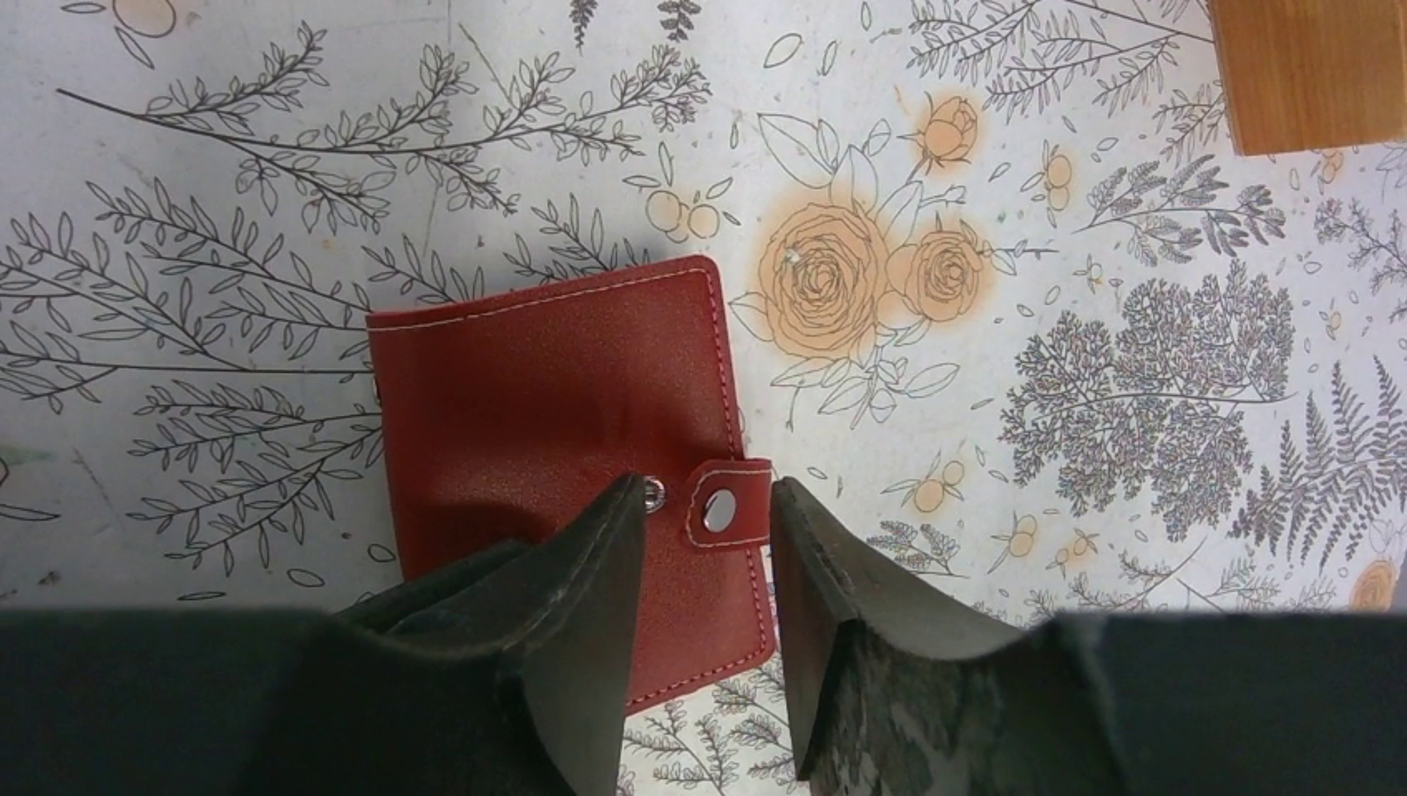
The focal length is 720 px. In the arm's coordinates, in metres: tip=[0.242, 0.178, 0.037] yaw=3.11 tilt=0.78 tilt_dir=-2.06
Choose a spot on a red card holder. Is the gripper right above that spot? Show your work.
Red card holder: pixel (555, 385)
Spot straight below the gripper: (680, 475)
Offset right in the picture ≈ -0.027 m
Offset up in the picture ≈ 0.022 m
Picture right, in the arm's axes = (cos(yaw), sin(yaw)) = (cos(3.11), sin(3.11)) = (-1.000, 0.032)
Picture up, in the arm's axes = (-sin(yaw), cos(yaw)) = (-0.032, -1.000)
Move = offset right × picture right + offset up × picture up = -0.027 × (-1.000, 0.032) + 0.022 × (-0.032, -1.000) = (0.026, -0.023) m
Goal = tip + move = (0.242, 0.178) + (0.026, -0.023) = (0.268, 0.155) m
Distance to move = √(0.026² + (-0.023)²) = 0.035 m
Lined up (within 0.02 m)? 0.035 ≥ 0.02, so no
